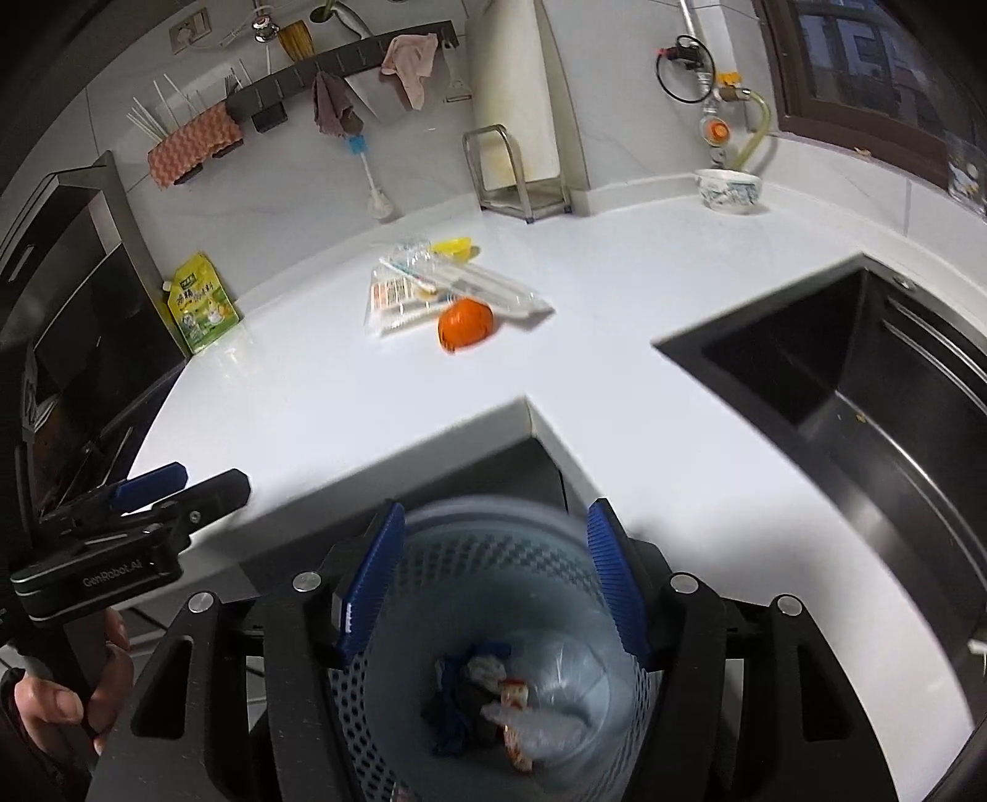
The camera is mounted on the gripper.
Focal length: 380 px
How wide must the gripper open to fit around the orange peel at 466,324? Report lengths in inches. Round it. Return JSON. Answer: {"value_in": 2}
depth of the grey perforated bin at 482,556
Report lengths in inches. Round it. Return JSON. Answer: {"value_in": 12}
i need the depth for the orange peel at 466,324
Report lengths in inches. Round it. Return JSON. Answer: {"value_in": 11}
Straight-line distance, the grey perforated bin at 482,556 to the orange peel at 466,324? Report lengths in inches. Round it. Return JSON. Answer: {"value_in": 7}
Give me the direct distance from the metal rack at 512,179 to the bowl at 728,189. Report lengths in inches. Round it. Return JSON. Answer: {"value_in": 13}
